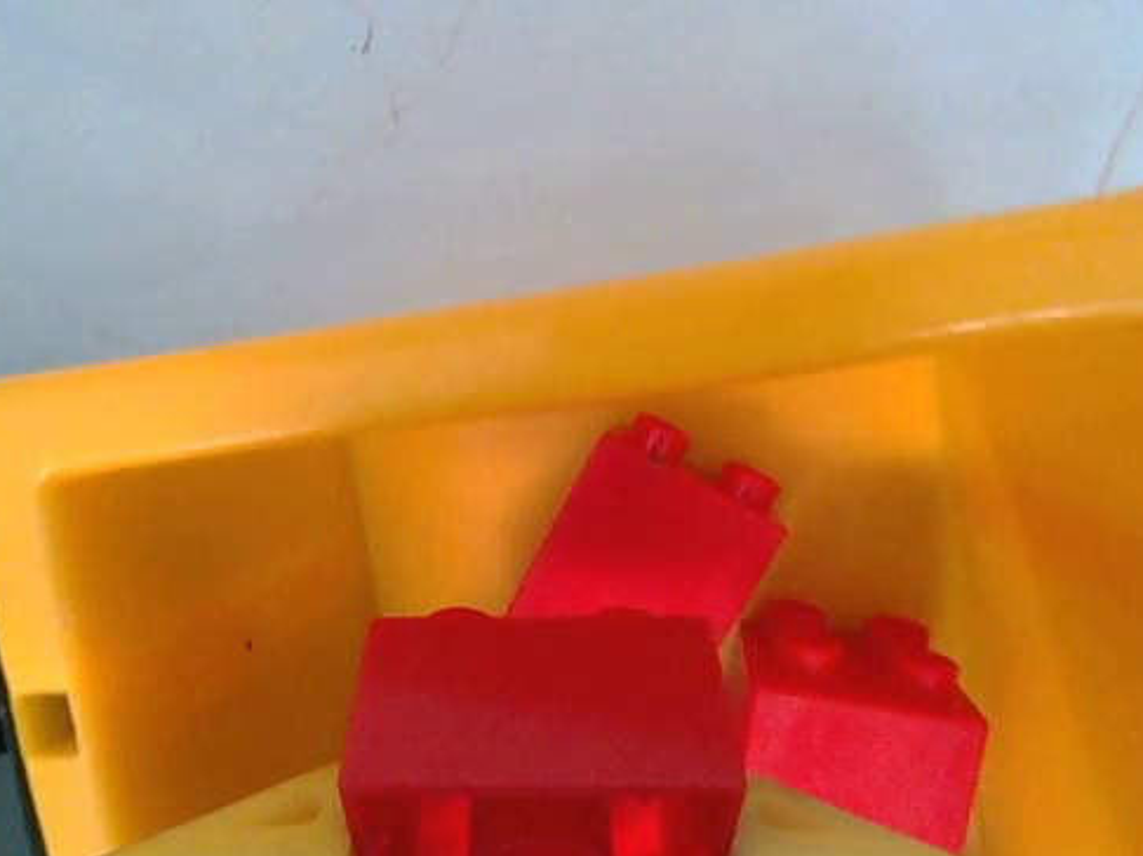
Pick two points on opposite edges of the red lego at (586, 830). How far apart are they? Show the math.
Physical size ~ 3.1 cm
Edges: (351, 830), (732, 830)
Size in the image = 732 - 351 = 381 px
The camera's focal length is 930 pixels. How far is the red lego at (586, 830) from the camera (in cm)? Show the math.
Distance = focal length * physical size / size in the image = 930 * 3.1 / 381 = 7.6 cm
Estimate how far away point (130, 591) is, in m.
0.10
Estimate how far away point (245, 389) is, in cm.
8.5
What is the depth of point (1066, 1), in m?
0.14
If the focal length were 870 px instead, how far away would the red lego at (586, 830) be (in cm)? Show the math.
Distance = focal length * physical size / size in the image = 870 * 3.1 / 381 = 7.1 cm
